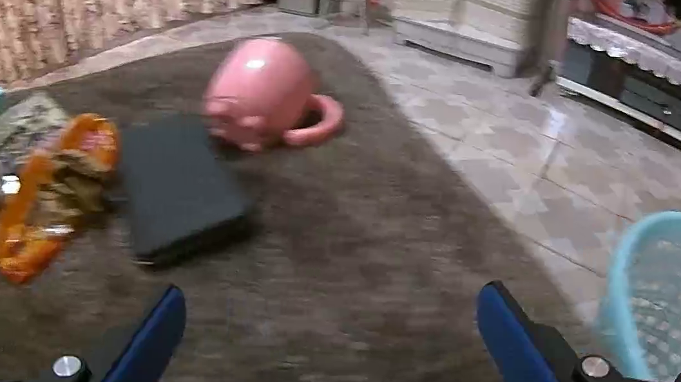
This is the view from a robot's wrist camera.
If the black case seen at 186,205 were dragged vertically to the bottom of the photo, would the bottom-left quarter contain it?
yes
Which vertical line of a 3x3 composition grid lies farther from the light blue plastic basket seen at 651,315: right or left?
left
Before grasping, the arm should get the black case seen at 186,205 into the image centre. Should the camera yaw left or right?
left
